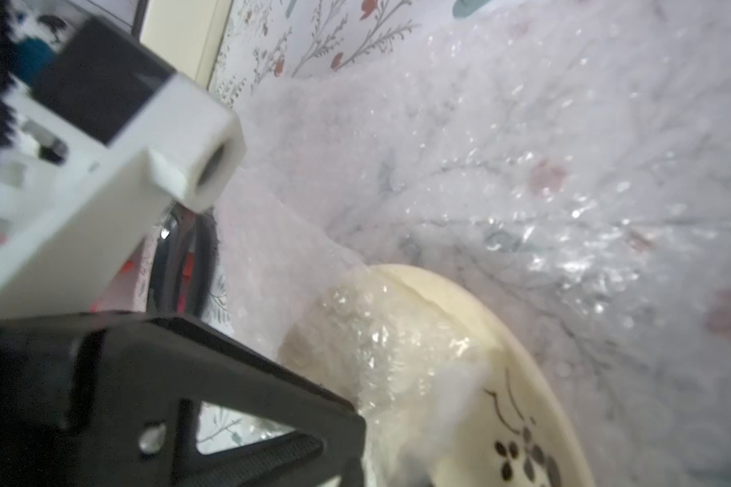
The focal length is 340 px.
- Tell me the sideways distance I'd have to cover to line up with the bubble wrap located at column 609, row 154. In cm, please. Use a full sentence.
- Centering the tool tip on the bubble wrap located at column 609, row 154 calls for a sideways translation of 6.2 centimeters to the right.
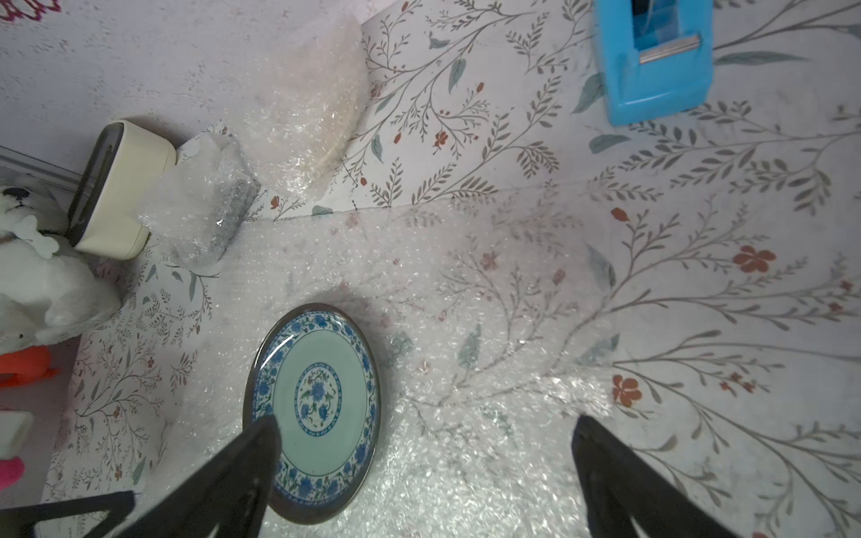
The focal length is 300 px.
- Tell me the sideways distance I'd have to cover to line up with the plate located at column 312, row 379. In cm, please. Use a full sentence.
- Centering the tool tip on the plate located at column 312, row 379 calls for a sideways translation of 10.6 centimeters to the left.
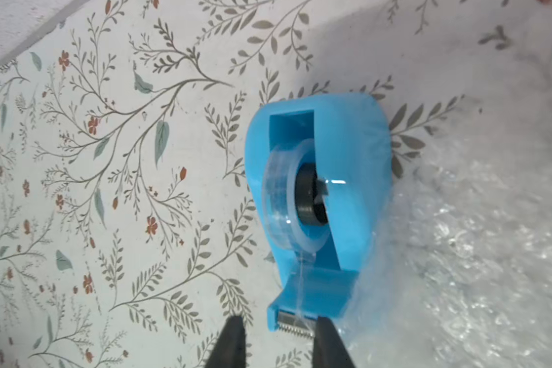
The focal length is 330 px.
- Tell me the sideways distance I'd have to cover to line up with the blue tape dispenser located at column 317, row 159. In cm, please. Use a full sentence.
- Centering the tool tip on the blue tape dispenser located at column 317, row 159 calls for a sideways translation of 1.4 centimeters to the right.
